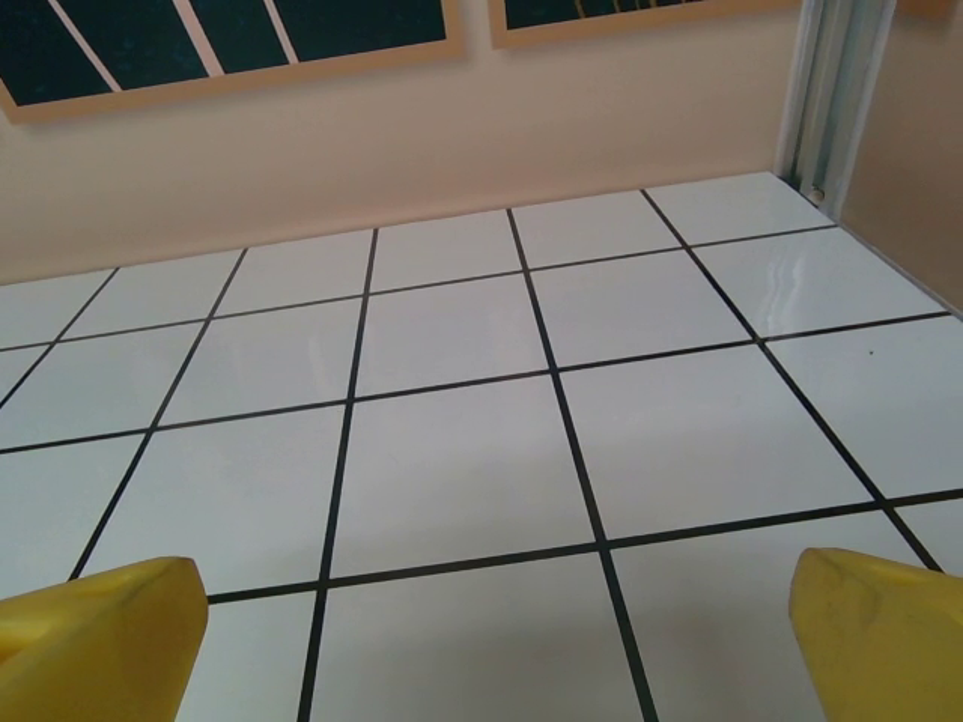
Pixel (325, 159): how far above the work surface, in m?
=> Its height is 0.044m.
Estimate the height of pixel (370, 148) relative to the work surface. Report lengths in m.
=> It's 0.047m up.
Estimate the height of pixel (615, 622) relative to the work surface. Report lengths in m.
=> It's 0.000m up.
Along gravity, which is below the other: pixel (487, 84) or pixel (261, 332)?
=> Pixel (261, 332) is lower.
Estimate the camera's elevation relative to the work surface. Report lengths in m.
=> It's 0.182m up.
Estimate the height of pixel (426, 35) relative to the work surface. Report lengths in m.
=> It's 0.115m up.
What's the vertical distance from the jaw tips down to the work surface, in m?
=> The tips are 0.098m up.
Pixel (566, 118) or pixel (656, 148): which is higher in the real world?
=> Pixel (566, 118) is higher.
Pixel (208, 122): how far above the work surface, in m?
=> It's 0.083m up.
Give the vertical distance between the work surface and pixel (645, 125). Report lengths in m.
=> It's 0.033m up.
